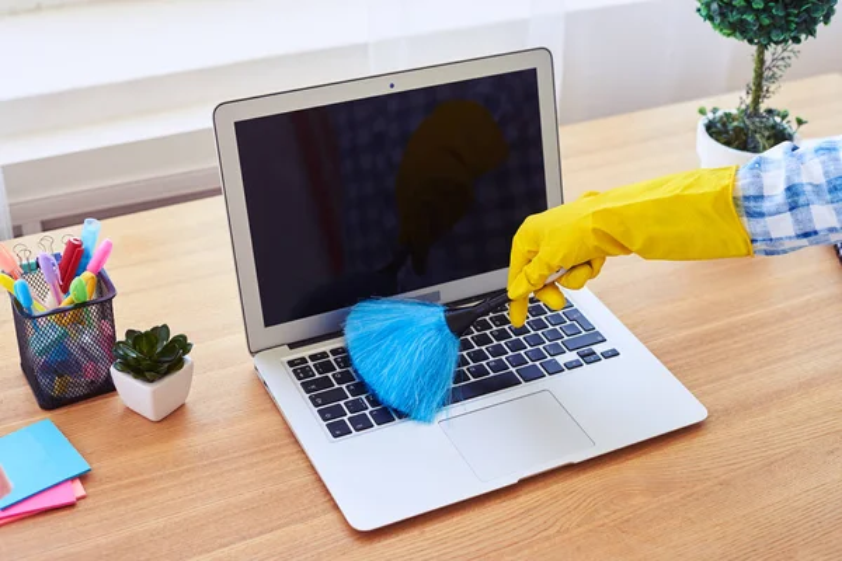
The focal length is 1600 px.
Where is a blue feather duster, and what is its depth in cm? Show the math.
Pixel: (410, 349)
Opposite edges: (357, 372), (507, 300)
Size in pixels = sqrt((507 - 357)^2 + (372 - 300)^2) = 166 px
Actual size ≈ 13.7 cm
Distance from the camera = focal length * actual size / size in pixels = 1600 * 13.7 / 166 = 132.0 cm
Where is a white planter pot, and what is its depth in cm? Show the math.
Pixel: (720, 150)
Opposite edges: (696, 146), (797, 143)
Size in pixels = sqrt((797 - 696)^2 + (146 - 143)^2) = 101 px
Actual size ≈ 10.1 cm
Distance from the camera = focal length * actual size / size in pixels = 1600 * 10.1 / 101 = 160.0 cm
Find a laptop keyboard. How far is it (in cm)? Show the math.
Pixel: (475, 370)
Opposite edges: (309, 399), (601, 334)
Size in pixels = sqrt((601 - 309)^2 + (399 - 334)^2) = 299 px
Actual size ≈ 25.3 cm
Distance from the camera = focal length * actual size / size in pixels = 1600 * 25.3 / 299 = 135.4 cm
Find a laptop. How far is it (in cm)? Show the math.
Pixel: (428, 243)
Opposite edges: (310, 87), (533, 474)
Size in pixels = sqrt((533 - 310)^2 + (474 - 87)^2) = 447 px
Actual size ≈ 37.7 cm
Distance from the camera = focal length * actual size / size in pixels = 1600 * 37.7 / 447 = 134.9 cm
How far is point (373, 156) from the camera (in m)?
1.359
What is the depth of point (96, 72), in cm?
182.5
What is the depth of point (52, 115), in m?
1.812
